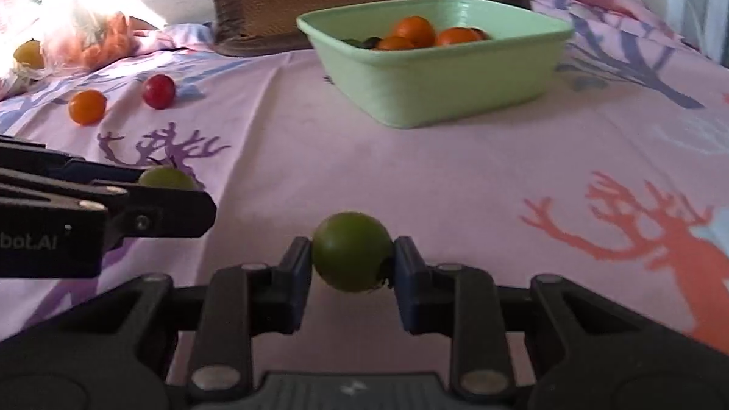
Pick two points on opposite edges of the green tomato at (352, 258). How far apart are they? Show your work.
True size ≈ 2.5 cm
Endpoints: (352, 211), (352, 292)
Size in pixels = 292 - 211 = 81 px
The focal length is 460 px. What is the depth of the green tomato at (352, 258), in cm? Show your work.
Depth = focal length * true size / size in pixels = 460 * 2.5 / 81 = 14.2 cm
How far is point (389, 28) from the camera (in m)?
0.404
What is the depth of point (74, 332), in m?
0.061
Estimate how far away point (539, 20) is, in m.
0.324
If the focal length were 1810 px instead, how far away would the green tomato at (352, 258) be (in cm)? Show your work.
Depth = focal length * true size / size in pixels = 1810 * 2.5 / 81 = 55.9 cm
